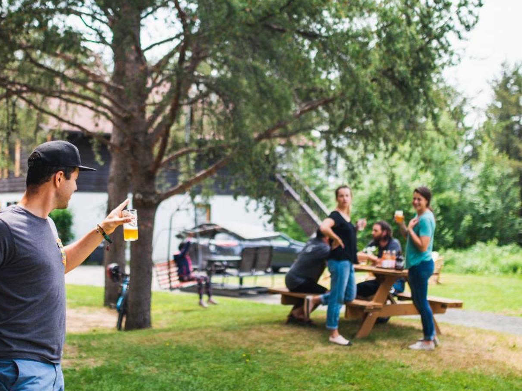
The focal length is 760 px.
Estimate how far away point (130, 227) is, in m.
3.92
